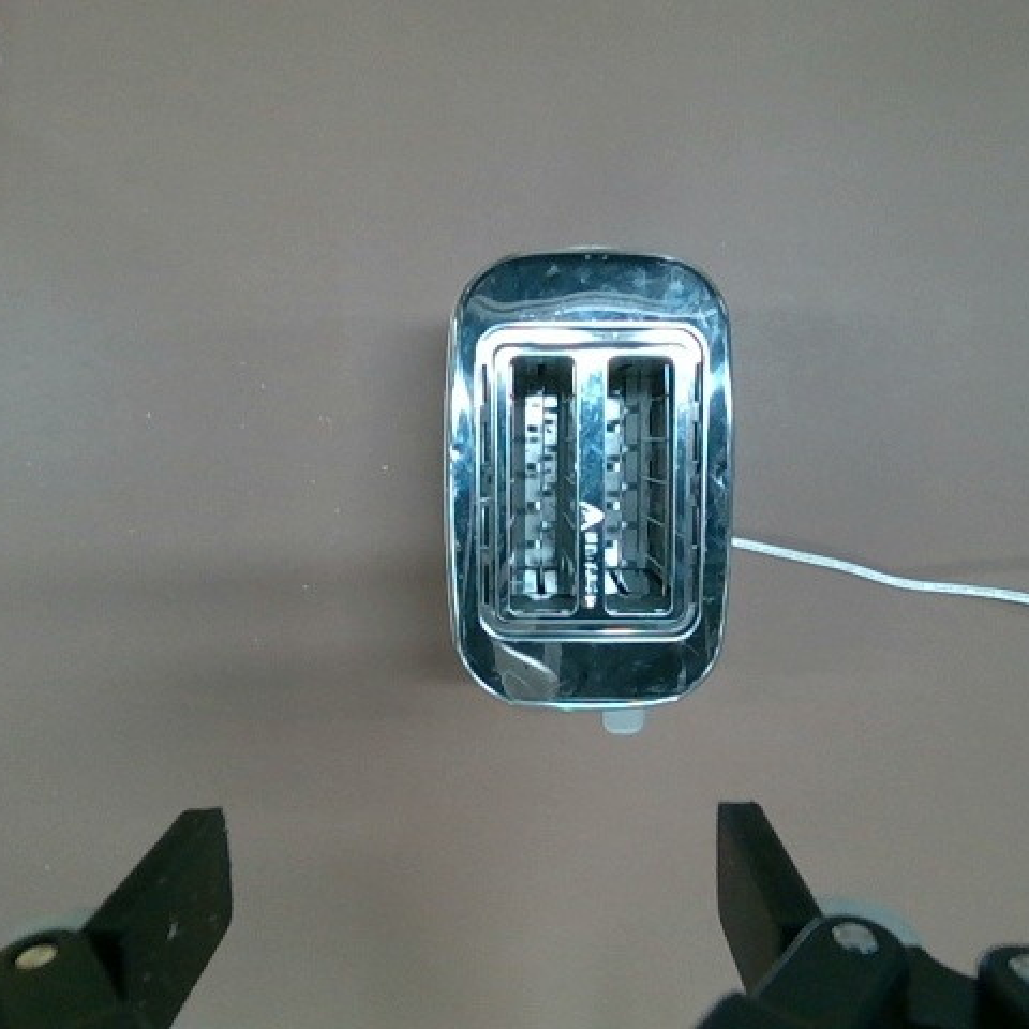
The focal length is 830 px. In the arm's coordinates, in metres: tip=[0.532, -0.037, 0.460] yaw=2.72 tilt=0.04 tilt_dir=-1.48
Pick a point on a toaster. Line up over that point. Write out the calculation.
Toaster: at (588, 515)
Going straight down, the gripper lands at: (515, 584)
Error right in the picture ≈ 0.040 m
Error up in the picture ≈ 0.039 m
Picture right, in the arm's axes = (cos(yaw), sin(yaw)) = (cos(2.72), sin(2.72)) = (-0.912, 0.409)
Picture up, in the arm's axes = (-sin(yaw), cos(yaw)) = (-0.409, -0.912)
Move = error right * picture right + error up * picture up = 0.040 * (-0.912, 0.409) + 0.039 * (-0.409, -0.912) = (-0.052, -0.019) m
New position = tip + move = (0.532, -0.037) + (-0.052, -0.019) = (0.480, -0.056) m
Distance to move = sqrt((-0.052)^2 + (-0.019)^2) = 0.055 m
Lined up before moving (within 0.02 m)? 0.055 >= 0.02, so no
